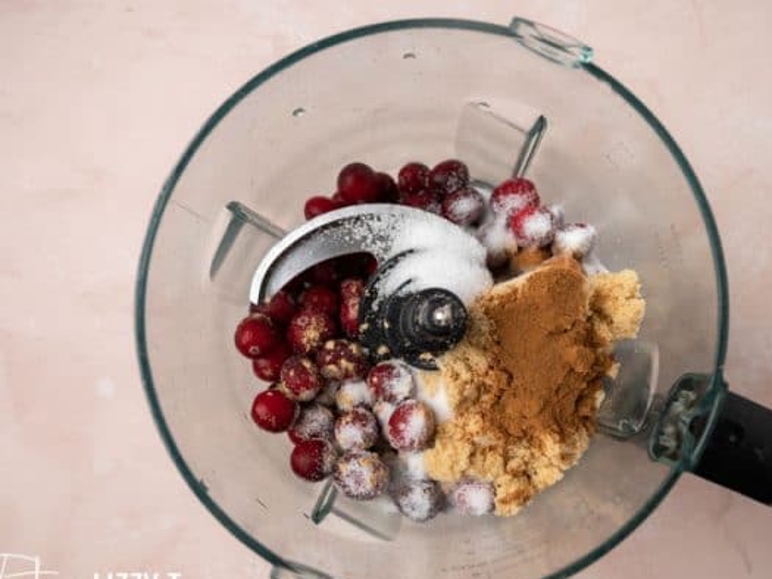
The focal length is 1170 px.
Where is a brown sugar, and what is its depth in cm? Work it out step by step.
Pixel: (531, 378)
Edges: (475, 475), (599, 275)
Span in the image = √((599 − 475)² + (475 − 275)²) = 235 px
Actual span ≈ 7.9 cm
Depth = focal length × actual span / span in the image = 1170 × 7.9 / 235 = 39.3 cm
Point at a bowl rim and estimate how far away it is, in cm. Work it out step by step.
Pixel: (149, 375)
Edges: (149, 229), (713, 401)
Span in the image = √((713 − 149)² + (401 − 229)²) = 590 px
Actual span ≈ 20.4 cm
Depth = focal length × actual span / span in the image = 1170 × 20.4 / 590 = 40.5 cm
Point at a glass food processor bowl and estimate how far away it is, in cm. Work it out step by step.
Pixel: (499, 138)
Edges: (274, 575), (583, 46)
Span in the image = √((583 − 274)² + (575 − 46)²) = 613 px
Actual span ≈ 22.4 cm
Depth = focal length × actual span / span in the image = 1170 × 22.4 / 613 = 42.8 cm
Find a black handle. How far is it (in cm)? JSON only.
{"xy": [755, 451], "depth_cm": 36.8}
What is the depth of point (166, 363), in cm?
41.6
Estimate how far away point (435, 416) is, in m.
0.400
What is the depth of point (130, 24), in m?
0.478
